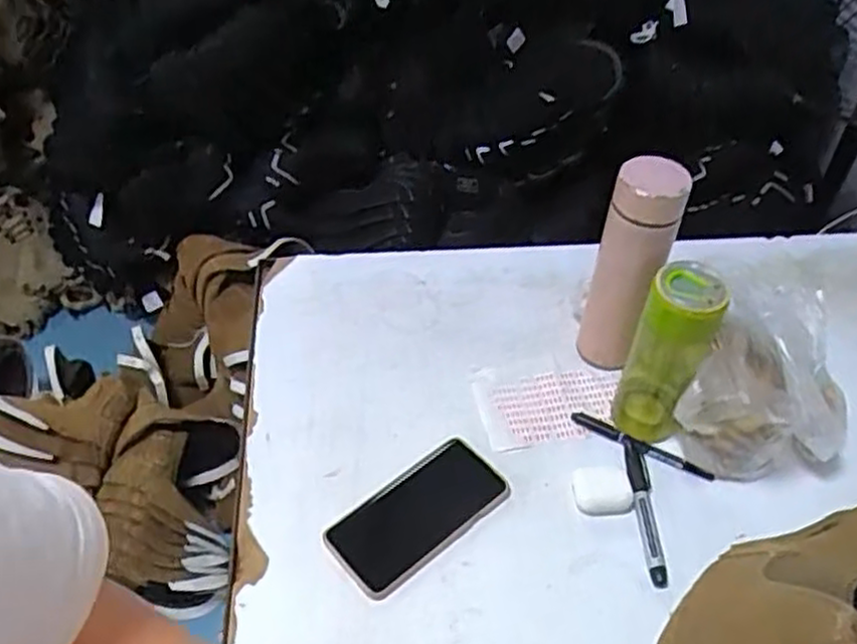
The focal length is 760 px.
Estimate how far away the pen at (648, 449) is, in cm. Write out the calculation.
Edge pixels: (571, 415), (714, 479)
Actual size parallel to the image plane ≈ 15.4 cm
Size in the image = sqrt((714 - 571)^2 + (479 - 415)^2) = 157 px
Distance from the camera = focal length * actual size / size in the image = 760 * 15.4 / 157 = 74.5 cm
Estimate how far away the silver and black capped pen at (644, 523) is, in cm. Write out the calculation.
Edge pixels: (631, 442), (660, 588)
Actual size parallel to the image plane ≈ 13.6 cm
Size in the image = sqrt((660 - 631)^2 + (588 - 442)^2) = 149 px
Distance from the camera = focal length * actual size / size in the image = 760 * 13.6 / 149 = 69.4 cm
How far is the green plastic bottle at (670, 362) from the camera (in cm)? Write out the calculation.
Edge pixels: (701, 264), (631, 437)
Actual size parallel to the image plane ≈ 17.2 cm
Size in the image = sqrt((701 - 631)^2 + (437 - 264)^2) = 187 px
Distance from the camera = focal length * actual size / size in the image = 760 * 17.2 / 187 = 69.9 cm
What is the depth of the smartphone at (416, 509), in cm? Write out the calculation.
Edge pixels: (346, 570), (482, 458)
Actual size parallel to the image plane ≈ 15.9 cm
Size in the image = sqrt((482 - 346)^2 + (570 - 458)^2) = 176 px
Distance from the camera = focal length * actual size / size in the image = 760 * 15.9 / 176 = 68.7 cm
